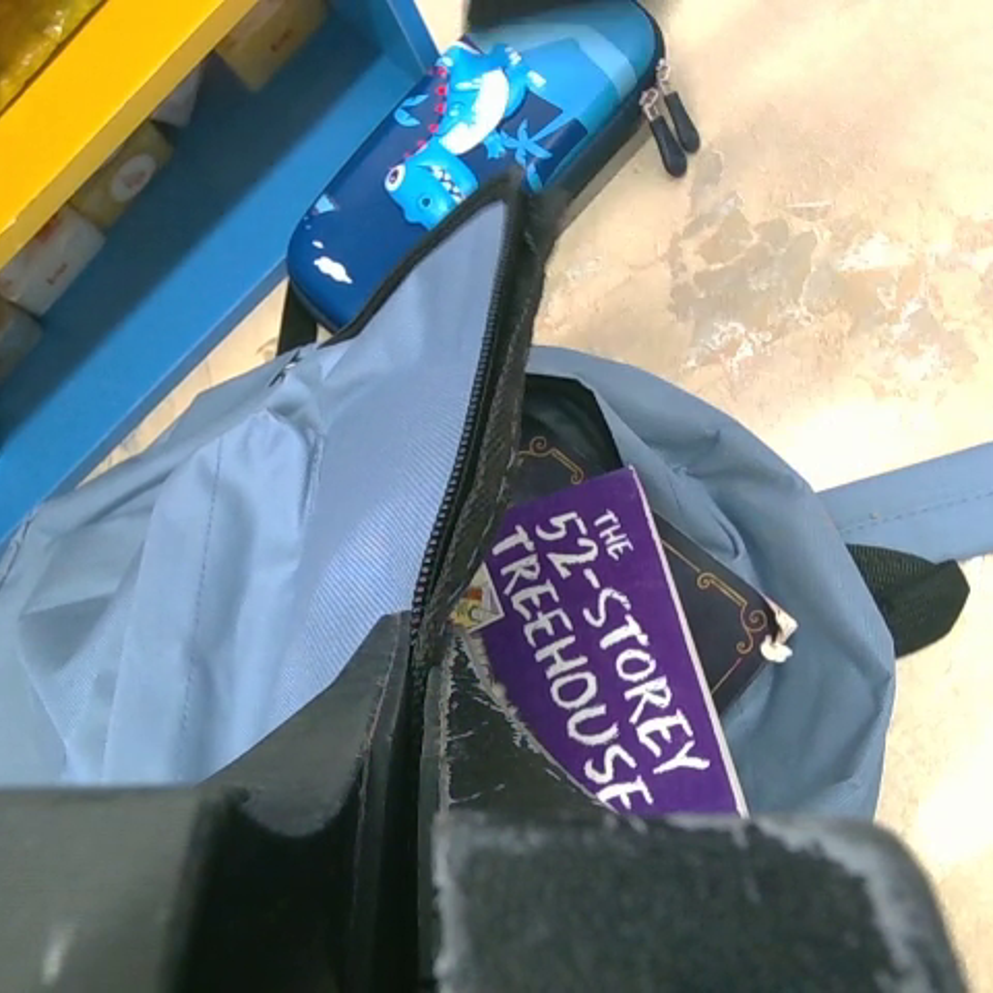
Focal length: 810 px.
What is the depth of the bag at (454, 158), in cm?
40.3
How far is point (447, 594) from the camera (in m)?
0.13
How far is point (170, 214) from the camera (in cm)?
49.9
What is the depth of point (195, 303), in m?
0.48
